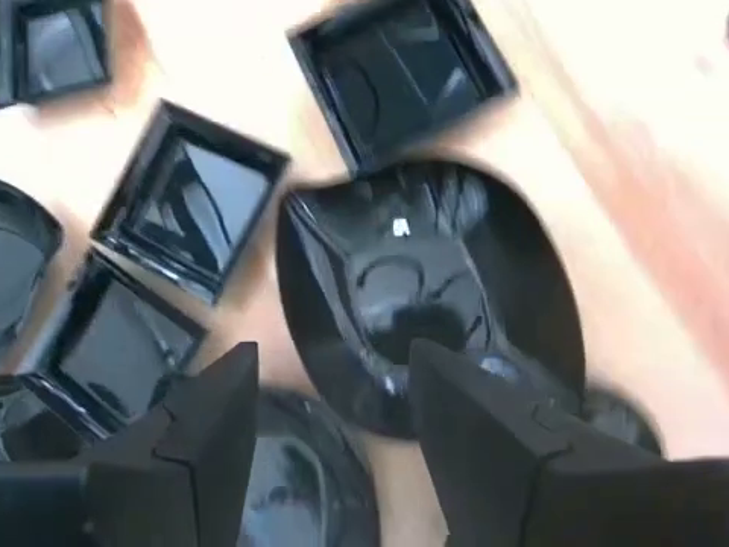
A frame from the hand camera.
What sign is the square plate near (186, 205)'s horizontal offset from centre if leftward counts as positive, positive or negative?
=> positive
To move the square plate near (186, 205) farther from the frame's centre, would a left or right pan of the camera help?
=> right
